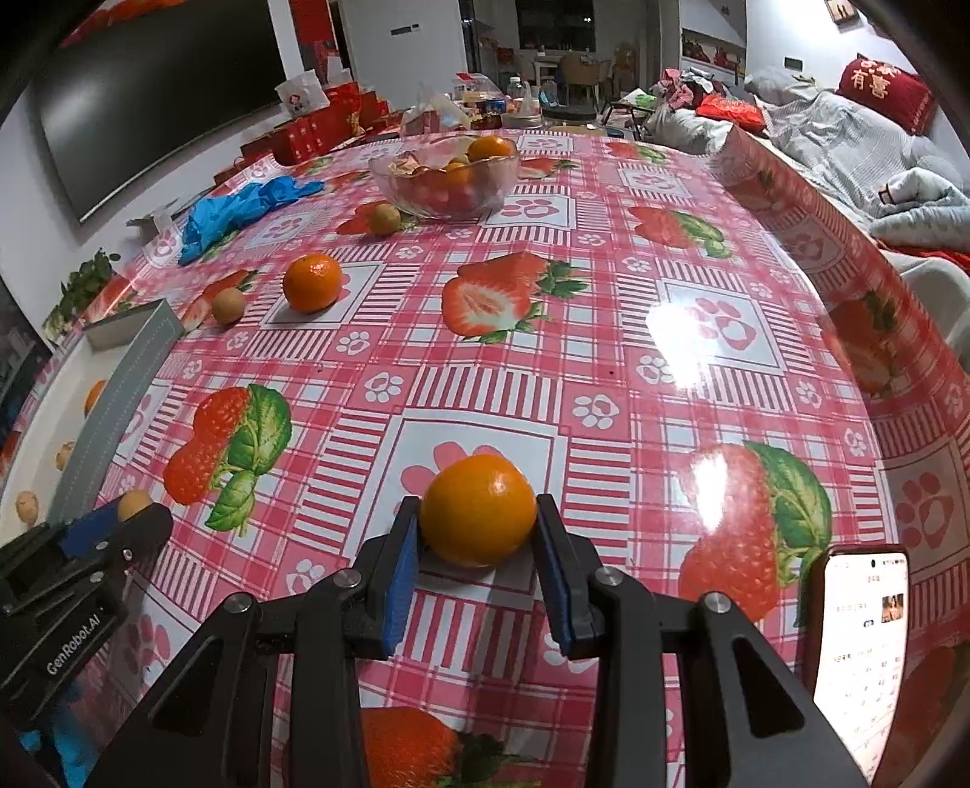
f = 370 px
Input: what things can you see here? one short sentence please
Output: there are oranges, small round brown items, a clear bowl of fruit, a grey-edged tray, a phone, some blue crumpled material, black grippers and a big tv.
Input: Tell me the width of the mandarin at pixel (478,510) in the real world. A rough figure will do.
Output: 0.03 m
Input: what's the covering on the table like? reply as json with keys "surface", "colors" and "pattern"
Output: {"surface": "shiny tablecloth", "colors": ["pink", "red", "white", "green"], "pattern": "checks, strawberries and paw prints"}
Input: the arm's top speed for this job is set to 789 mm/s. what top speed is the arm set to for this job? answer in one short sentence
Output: the arm's top speed is set to 789 mm/s.
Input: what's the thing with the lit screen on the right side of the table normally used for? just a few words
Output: calls, messages and browsing
